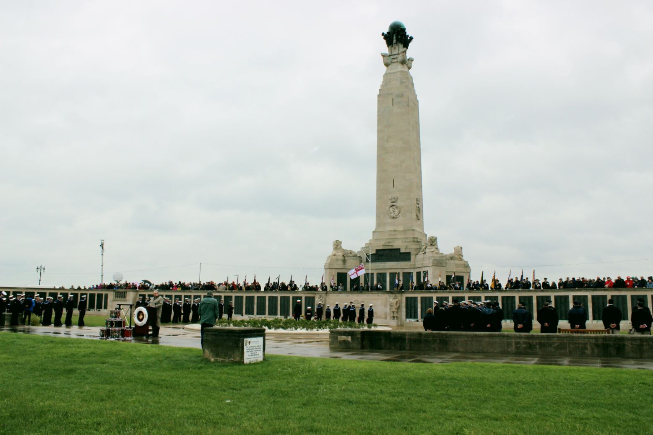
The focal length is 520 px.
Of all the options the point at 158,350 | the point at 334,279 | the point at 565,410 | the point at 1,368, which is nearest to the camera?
the point at 565,410

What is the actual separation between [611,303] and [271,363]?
11873mm

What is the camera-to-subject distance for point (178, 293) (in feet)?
150

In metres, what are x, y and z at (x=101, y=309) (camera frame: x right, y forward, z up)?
(-21.47, 49.25, -8.75)

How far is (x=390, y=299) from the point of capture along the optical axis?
119ft

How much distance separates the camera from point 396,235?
142 feet

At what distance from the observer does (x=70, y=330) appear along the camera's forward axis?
76.4ft

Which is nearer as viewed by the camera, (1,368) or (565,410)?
(565,410)

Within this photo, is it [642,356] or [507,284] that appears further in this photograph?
[507,284]

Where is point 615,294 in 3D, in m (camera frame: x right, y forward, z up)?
(15.57, 27.81, -4.15)

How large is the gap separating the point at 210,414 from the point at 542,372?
254 inches

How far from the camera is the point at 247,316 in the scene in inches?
1618

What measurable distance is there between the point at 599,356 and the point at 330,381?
7.94 m

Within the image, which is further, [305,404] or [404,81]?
[404,81]

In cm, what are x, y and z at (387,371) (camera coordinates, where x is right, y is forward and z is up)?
(120, 1014, -304)

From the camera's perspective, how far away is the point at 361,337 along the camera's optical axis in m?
15.7

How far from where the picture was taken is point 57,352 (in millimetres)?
12094

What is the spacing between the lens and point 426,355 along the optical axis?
45.5ft

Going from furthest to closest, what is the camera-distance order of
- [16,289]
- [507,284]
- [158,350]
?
[16,289], [507,284], [158,350]

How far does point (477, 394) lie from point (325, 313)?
30770 millimetres

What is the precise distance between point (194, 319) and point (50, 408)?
108ft

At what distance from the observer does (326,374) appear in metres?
9.89

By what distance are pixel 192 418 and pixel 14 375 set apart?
4.75 m
